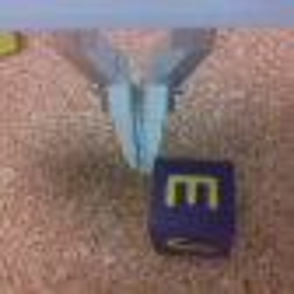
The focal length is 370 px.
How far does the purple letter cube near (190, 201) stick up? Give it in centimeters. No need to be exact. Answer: 3 cm
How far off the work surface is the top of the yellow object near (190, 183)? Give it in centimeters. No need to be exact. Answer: 3 cm
